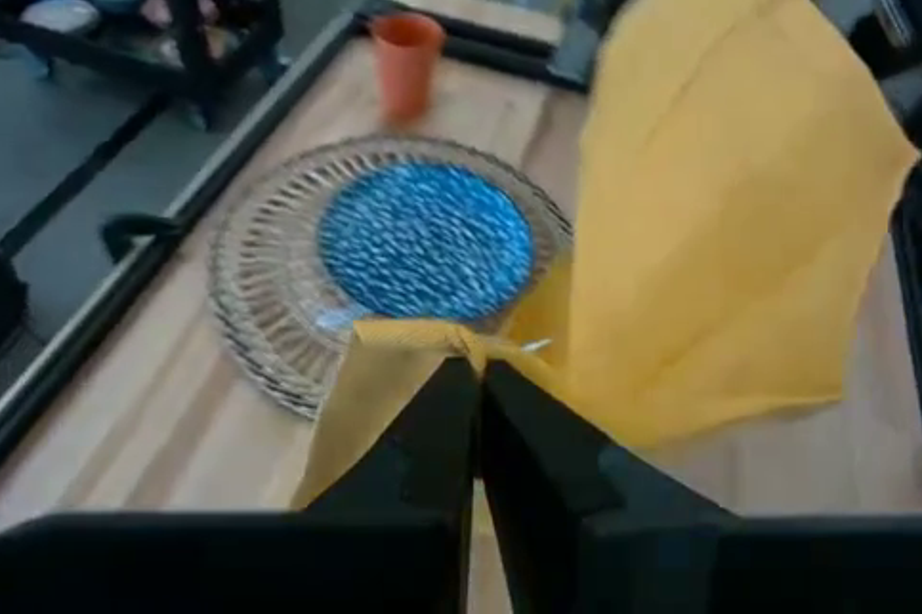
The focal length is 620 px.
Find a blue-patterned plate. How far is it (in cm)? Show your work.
Location: (424, 239)
Edges: (319, 234), (531, 247)
Size in the image = √((531 − 319)² + (247 − 234)²) = 212 px
Real size ≈ 21.3 cm
Distance from the camera = focal length × real size / size in the image = 620 × 21.3 / 212 = 62.3 cm
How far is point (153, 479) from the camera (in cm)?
47.8
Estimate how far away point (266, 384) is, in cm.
52.9
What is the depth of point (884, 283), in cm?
65.3
